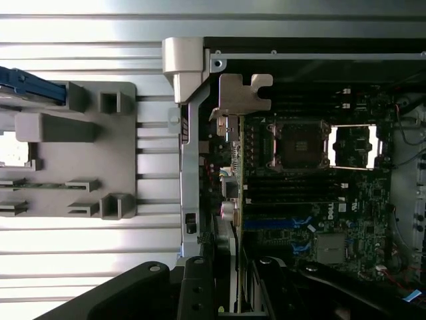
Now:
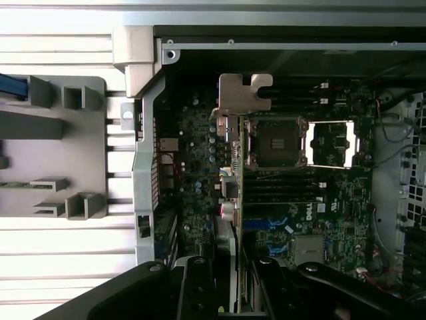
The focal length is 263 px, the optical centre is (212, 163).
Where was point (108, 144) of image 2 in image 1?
[138, 146]
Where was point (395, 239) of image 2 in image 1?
[412, 237]
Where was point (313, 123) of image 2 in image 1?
[335, 127]
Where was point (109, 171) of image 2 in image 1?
[138, 172]
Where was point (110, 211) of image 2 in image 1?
[139, 211]
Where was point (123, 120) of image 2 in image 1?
[171, 124]
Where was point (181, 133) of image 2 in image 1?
[210, 136]
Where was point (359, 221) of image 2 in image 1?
[378, 220]
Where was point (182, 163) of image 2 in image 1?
[211, 165]
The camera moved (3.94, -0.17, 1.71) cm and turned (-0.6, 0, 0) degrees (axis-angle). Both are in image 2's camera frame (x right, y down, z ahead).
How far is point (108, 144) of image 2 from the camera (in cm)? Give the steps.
Match in image 1: (138, 146)
Lens distortion: small
With the camera's turn undone = (138, 146) rotated by (0.6, 0, 0) degrees = (138, 143)
Parallax in x = 138 − 108 = 30 px
Pixels from centre = 138 − 212 = -74 px
Depth = (focal length × move right − pixels from centre × move ahead) ÷ parallax = (263 × 3.94 − (-74) × 1.71) ÷ 30 = (1036.22 − (-126.54)) ÷ 30 = 1162.76 ÷ 30 = 38.8 cm
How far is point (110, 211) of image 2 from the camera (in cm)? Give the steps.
Match in image 1: (139, 211)
Lens distortion: small
With the camera's turn undone = (139, 211) rotated by (0.6, 0, 0) degrees = (139, 208)
Parallax in x = 139 − 110 = 29 px
Pixels from centre = 139 − 212 = -73 px
Depth = (focal length × move right − pixels from centre × move ahead) ÷ parallax = (263 × 3.94 − (-73) × 1.71) ÷ 29 = (1036.22 − (-124.83)) ÷ 29 = 1161.05 ÷ 29 = 40.0 cm
